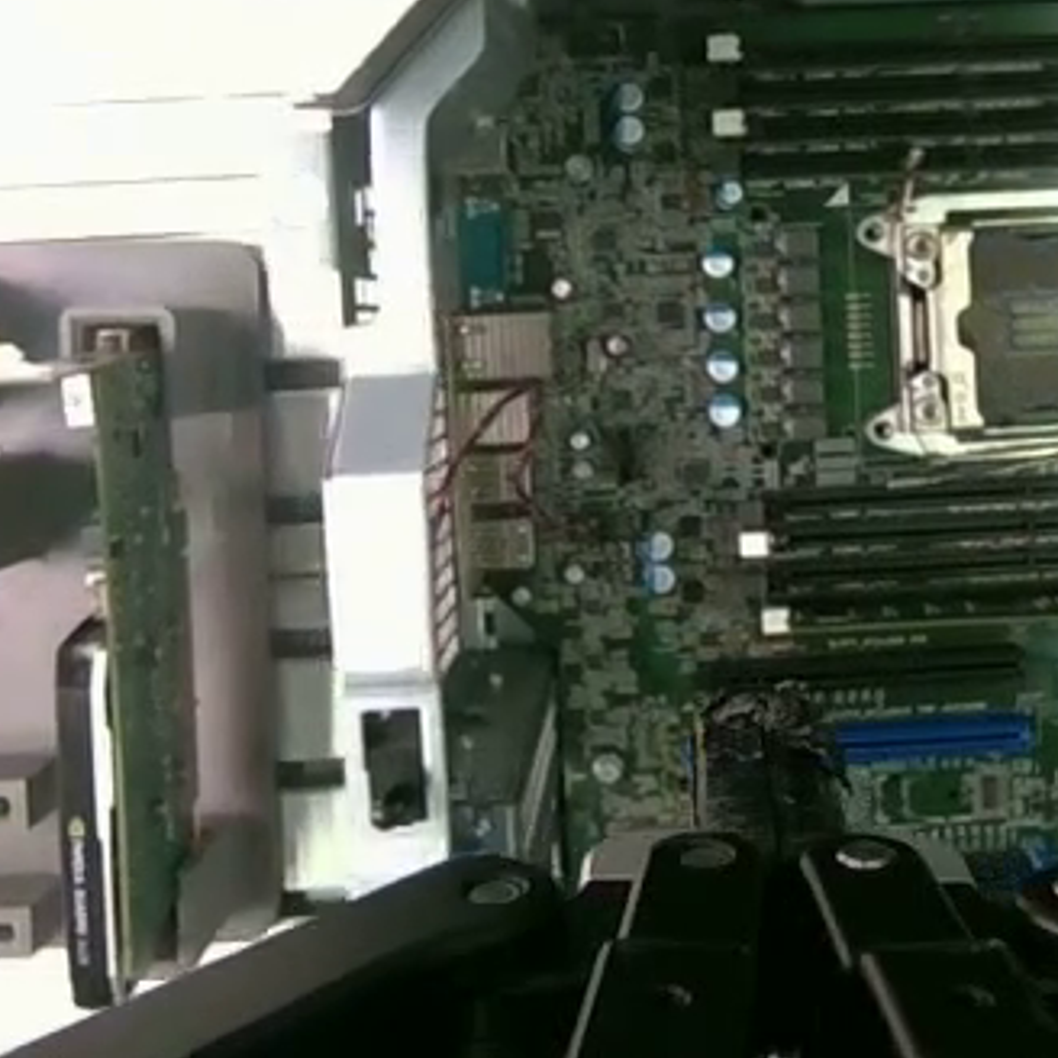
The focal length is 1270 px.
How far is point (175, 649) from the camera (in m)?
0.337
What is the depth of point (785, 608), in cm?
34.4
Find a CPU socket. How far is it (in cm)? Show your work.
Pixel: (1040, 298)
Edge pixels: (1035, 193), (1044, 454)
Apparent span = √((1044 − 1035)² + (454 − 193)²) = 261 px
True span ≈ 7.4 cm
Depth = focal length × true span / apparent span = 1270 × 7.4 / 261 = 36.0 cm
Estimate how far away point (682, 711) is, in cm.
36.2
